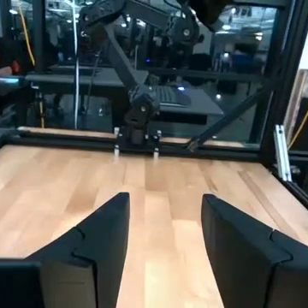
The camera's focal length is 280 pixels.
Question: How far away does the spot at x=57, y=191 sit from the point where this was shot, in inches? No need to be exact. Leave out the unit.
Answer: 21

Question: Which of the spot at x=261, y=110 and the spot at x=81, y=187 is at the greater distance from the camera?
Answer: spot at x=261, y=110

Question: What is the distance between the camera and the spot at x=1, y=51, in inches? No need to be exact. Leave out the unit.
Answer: 102

